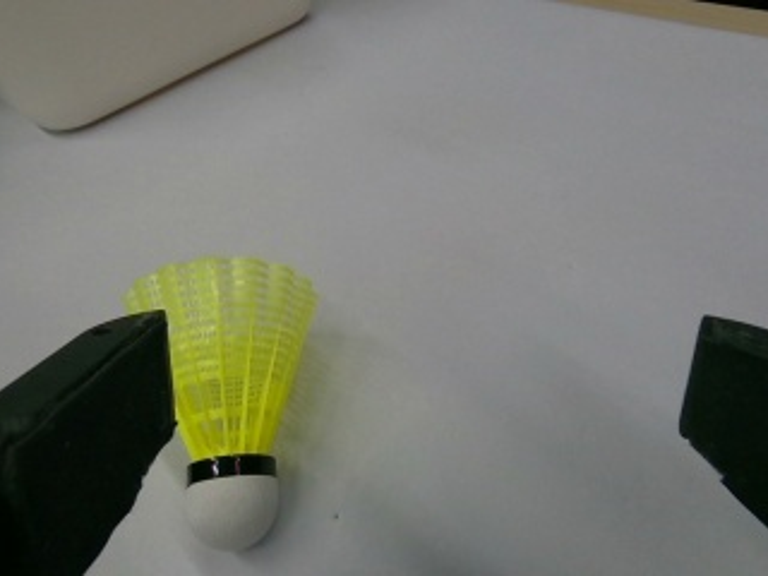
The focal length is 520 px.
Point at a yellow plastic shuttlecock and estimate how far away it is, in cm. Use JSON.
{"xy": [238, 303], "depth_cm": 16.1}
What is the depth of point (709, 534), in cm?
14.1
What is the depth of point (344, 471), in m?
0.169
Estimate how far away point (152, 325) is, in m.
0.085
